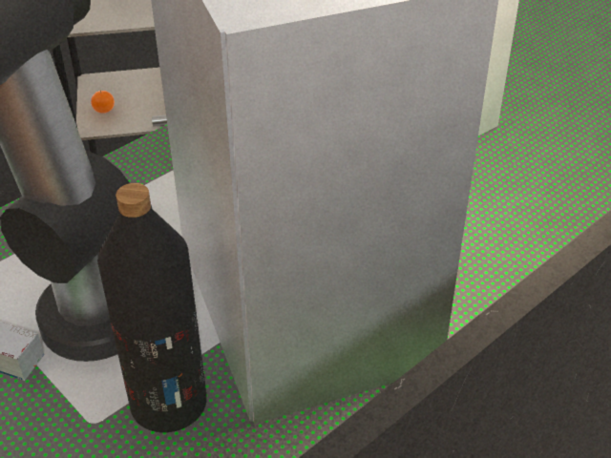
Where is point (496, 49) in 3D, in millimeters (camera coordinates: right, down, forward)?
(275, -258, 1319)

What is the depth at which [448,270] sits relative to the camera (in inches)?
38.16

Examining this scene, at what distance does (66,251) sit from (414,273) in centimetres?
36.5

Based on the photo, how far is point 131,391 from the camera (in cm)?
99.0

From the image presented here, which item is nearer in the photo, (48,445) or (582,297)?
(582,297)

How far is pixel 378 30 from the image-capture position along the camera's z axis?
73.8cm

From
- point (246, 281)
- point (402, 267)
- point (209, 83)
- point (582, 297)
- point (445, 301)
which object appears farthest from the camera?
point (445, 301)

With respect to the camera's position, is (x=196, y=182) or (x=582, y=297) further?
(x=196, y=182)

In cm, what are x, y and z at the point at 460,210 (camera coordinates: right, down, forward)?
(15.4, -1.9, 91.4)

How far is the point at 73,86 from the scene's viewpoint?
10.326 feet

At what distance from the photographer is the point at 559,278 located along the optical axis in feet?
1.983

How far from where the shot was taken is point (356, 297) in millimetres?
946

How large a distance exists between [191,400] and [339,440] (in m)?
0.516

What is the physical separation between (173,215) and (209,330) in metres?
0.224

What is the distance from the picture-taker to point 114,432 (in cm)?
102.0

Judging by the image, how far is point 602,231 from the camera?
63.8 cm

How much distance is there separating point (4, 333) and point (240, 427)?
301 mm

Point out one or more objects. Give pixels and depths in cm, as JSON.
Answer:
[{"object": "bottle", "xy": [153, 314], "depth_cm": 89.0}]
